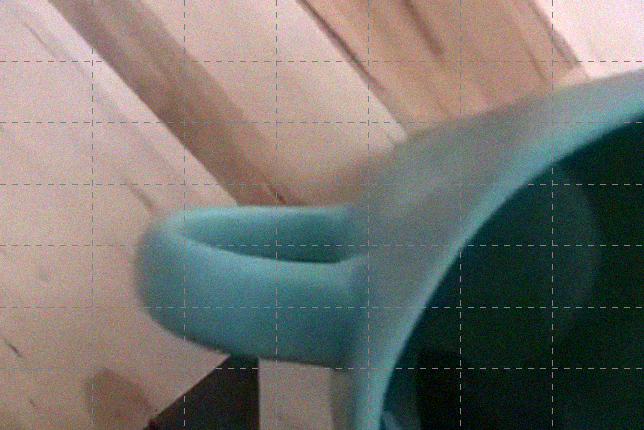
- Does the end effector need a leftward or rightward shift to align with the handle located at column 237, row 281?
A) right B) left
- B)
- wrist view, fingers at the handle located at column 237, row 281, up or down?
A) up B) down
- A)
